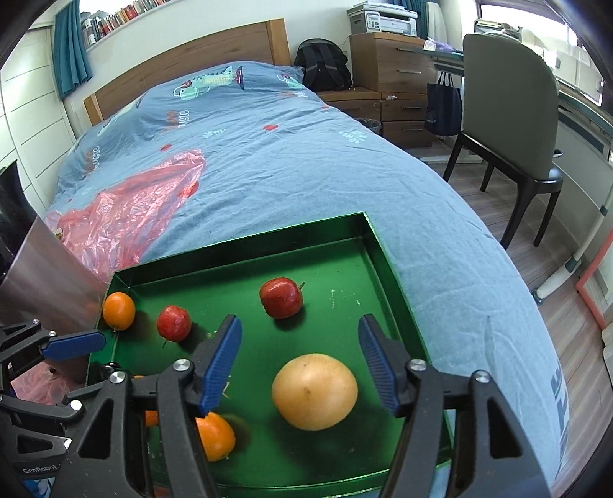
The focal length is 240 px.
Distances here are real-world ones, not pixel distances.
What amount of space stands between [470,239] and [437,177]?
0.557ft

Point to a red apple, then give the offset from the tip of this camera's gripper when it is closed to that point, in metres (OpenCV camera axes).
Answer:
[281, 298], offset (-0.015, -0.005, 0.049)

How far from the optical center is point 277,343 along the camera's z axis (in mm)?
178

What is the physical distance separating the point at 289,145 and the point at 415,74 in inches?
53.67

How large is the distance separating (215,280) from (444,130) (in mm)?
1513

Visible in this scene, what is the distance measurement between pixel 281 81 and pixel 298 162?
3.110 feet

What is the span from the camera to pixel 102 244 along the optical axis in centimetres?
29.1

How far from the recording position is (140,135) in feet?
2.558

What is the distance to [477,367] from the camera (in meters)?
0.125

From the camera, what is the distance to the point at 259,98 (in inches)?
34.59

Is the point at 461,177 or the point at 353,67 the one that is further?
the point at 353,67

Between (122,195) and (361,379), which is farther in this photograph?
(122,195)

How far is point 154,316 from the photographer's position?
21.1 centimetres

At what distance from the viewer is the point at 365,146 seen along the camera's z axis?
39.5 cm

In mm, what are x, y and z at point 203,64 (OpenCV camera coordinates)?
(-623, -1251, 1056)

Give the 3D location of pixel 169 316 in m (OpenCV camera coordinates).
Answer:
(-0.111, 0.051, 0.176)

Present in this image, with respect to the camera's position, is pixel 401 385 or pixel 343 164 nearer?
pixel 401 385

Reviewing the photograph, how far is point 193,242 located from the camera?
27.2 cm
